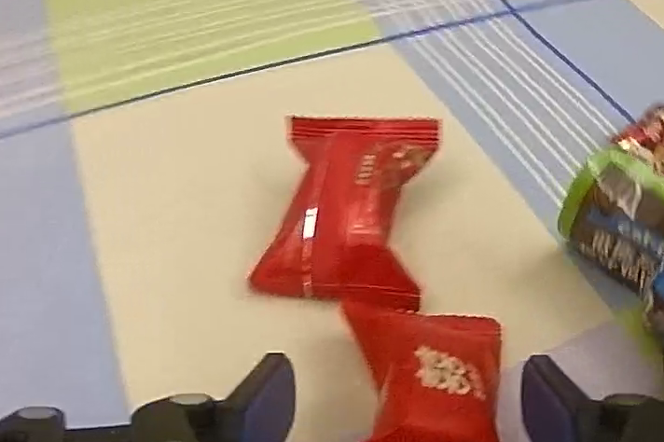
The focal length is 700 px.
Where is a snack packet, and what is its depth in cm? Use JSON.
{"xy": [327, 251], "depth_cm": 20.0}
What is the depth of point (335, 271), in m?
0.20
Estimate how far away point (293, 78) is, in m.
0.29
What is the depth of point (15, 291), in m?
0.20
